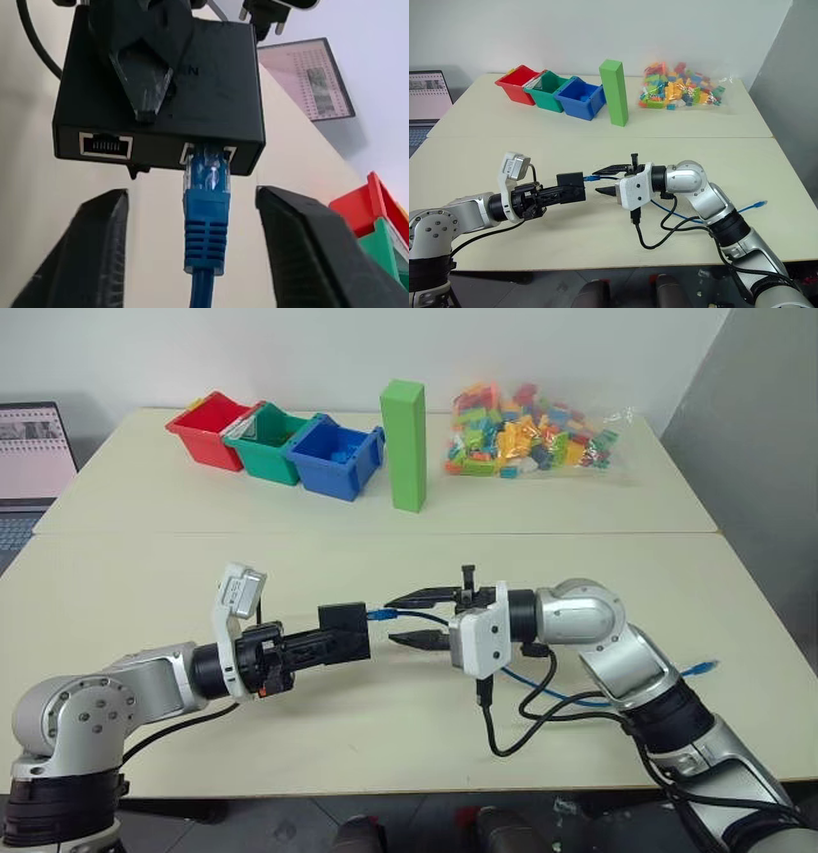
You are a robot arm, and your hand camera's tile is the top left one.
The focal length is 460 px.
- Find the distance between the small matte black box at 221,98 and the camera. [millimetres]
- ~123 millimetres
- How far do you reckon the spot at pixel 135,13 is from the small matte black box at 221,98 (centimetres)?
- ~3 centimetres
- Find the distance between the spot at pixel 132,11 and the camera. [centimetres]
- ~12 centimetres
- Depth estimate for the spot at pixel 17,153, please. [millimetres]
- ~259 millimetres
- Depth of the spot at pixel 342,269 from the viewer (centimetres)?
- ~7 centimetres
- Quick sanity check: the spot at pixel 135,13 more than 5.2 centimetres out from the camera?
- yes
